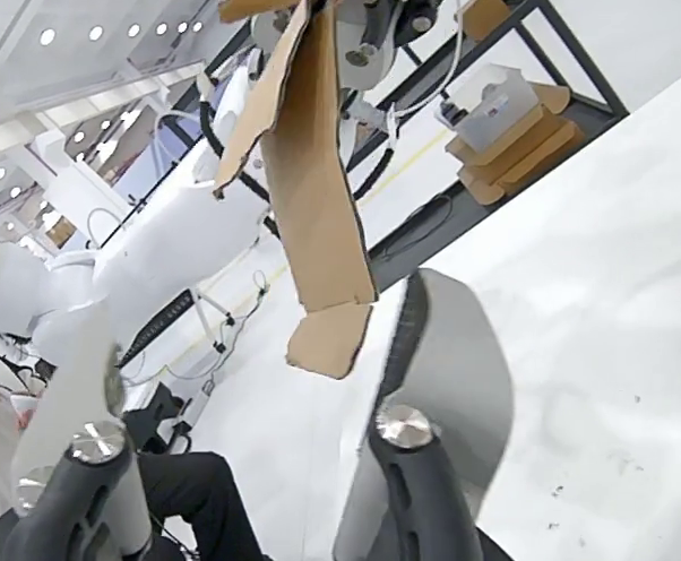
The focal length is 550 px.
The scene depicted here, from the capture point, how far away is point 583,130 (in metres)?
1.219

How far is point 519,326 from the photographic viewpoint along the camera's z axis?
0.426 meters

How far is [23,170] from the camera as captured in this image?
15.762 ft

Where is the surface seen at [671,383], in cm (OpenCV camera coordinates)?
(17.2, 5.5, 30.0)

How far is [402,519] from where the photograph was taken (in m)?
0.080

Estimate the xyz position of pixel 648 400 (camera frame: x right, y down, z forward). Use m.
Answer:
(0.162, 0.065, 0.302)

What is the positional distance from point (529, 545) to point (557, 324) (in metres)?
0.164

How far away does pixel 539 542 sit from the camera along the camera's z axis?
0.283 meters

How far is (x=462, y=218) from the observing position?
1351 millimetres

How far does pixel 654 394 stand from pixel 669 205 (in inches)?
6.51

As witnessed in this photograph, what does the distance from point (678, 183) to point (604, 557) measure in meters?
0.280

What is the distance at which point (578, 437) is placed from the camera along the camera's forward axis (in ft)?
1.036

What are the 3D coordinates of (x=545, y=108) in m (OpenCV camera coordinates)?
(0.434, -0.371, 1.237)

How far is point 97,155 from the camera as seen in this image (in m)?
4.960

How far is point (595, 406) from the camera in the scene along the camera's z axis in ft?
1.058
